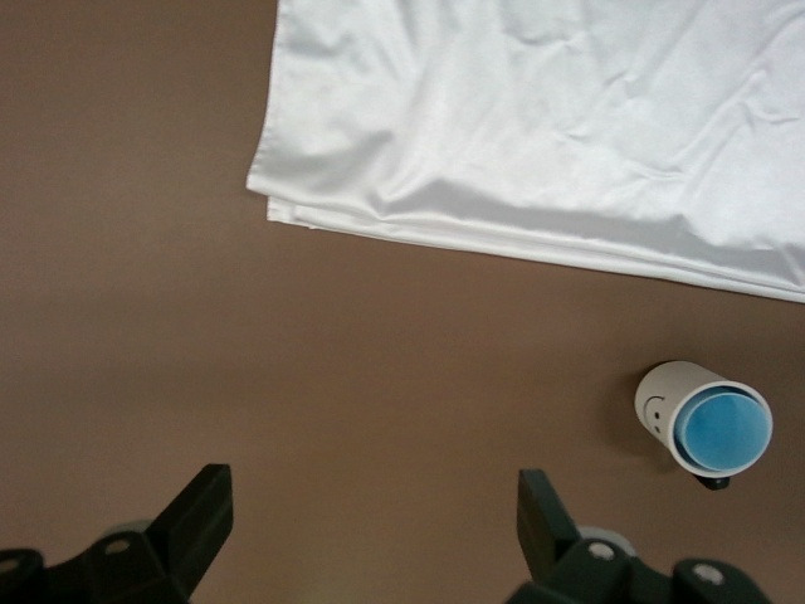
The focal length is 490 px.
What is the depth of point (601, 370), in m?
0.527
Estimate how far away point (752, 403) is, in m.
0.443
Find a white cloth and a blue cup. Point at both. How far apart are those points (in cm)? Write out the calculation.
White cloth: at (621, 137), depth ≈ 48.4 cm
Blue cup: at (722, 427), depth ≈ 45.5 cm
Offset across the image ≈ 29.4 cm
Depth offset = 48.4 - 45.5 = 2.9 cm
Total distance = √(offset across the image² + depth offset²) = √(29.4² + 2.9²) = 29.5 cm
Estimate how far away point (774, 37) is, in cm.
46.5
